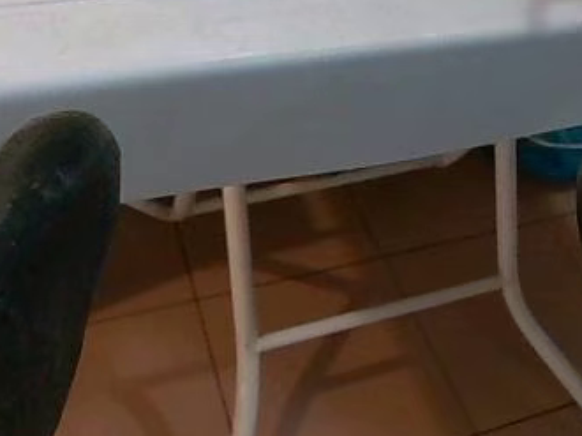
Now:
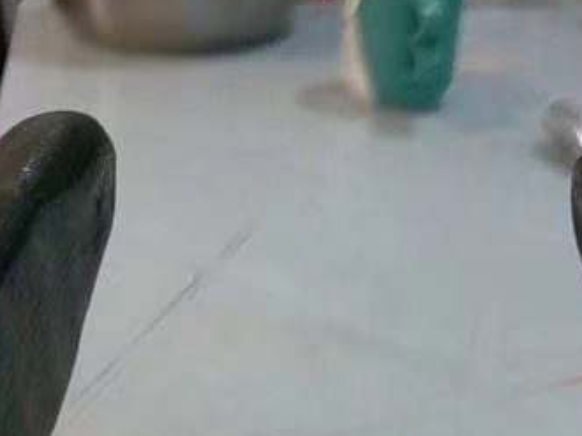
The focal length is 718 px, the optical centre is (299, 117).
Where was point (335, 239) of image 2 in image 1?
out of view
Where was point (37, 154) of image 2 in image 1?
on the gripper
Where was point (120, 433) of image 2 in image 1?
out of view
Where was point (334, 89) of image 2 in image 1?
out of view
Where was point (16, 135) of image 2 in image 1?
on the gripper
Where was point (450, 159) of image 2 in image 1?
out of view
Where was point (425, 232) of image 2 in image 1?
out of view
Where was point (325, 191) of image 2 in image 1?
out of view
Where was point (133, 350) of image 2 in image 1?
out of view
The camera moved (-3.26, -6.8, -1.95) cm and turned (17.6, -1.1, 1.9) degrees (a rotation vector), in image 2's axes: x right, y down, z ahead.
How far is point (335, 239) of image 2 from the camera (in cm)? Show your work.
In image 1: out of view, so can't triangulate
Estimated depth ≈ 32.7 cm
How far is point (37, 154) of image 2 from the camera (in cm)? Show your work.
In image 1: it moves with the camera, so can't triangulate
Estimated depth ≈ 8.3 cm
